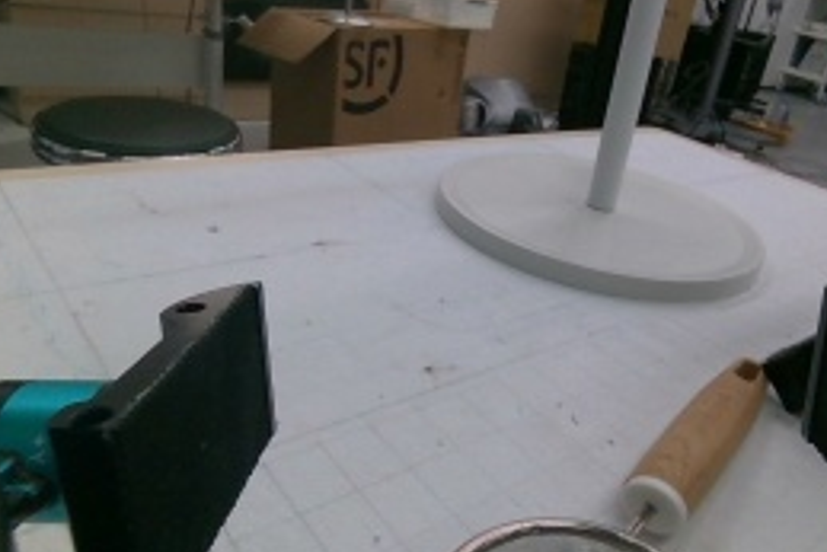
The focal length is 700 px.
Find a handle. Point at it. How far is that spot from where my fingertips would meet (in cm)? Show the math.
Where the fingertips would meet: at (531, 336), depth ≈ 11.4 cm
Handle: at (678, 473), depth ≈ 21.7 cm
Ahead = object depth − fingertip depth = 21.7 − 11.4 = 10.3 cm
Right of the fingertips ≈ 5.5 cm
Down from the fingertips ≈ 5.0 cm
Total distance = √(ahead² + right² + down²) = √(10.3² + 5.5² + 5.0²) = 12.7 cm
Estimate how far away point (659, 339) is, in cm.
33.2
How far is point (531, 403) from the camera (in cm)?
27.0
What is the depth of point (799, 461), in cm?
26.4
